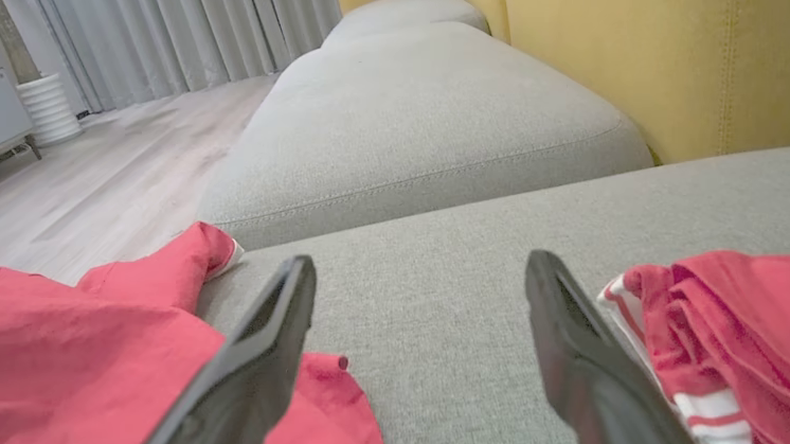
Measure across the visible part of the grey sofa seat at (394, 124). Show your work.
Physical size ≈ 48.8 cm
Edges: (226, 160), (581, 86)
Size in the image = √((581 − 226)² + (160 − 86)²) = 363 px
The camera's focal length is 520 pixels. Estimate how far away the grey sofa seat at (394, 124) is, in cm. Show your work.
Distance = focal length × physical size ÷ size in the image = 520 × 48.8 ÷ 363 = 69.9 cm
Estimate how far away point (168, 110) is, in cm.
315.7
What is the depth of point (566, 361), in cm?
8.1
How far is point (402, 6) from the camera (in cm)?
209.0
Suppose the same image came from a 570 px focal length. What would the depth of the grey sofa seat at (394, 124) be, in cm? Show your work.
Distance = focal length × physical size ÷ size in the image = 570 × 48.8 ÷ 363 = 76.6 cm
